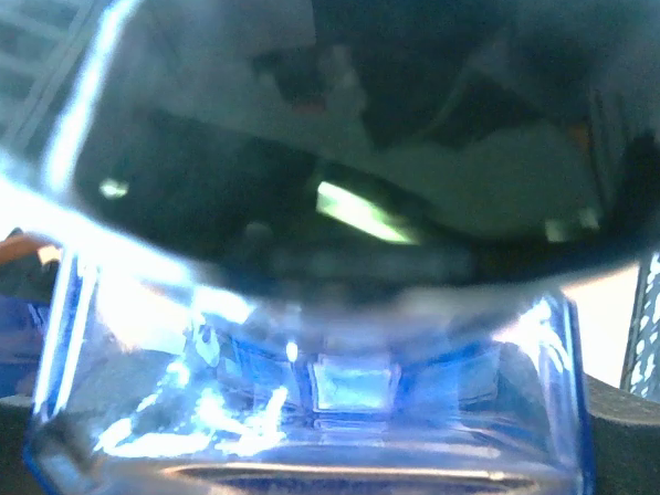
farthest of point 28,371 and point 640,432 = point 28,371
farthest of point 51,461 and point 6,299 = point 6,299
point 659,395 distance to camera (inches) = 13.8
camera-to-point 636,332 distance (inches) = 14.4
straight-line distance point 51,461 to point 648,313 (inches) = 16.7
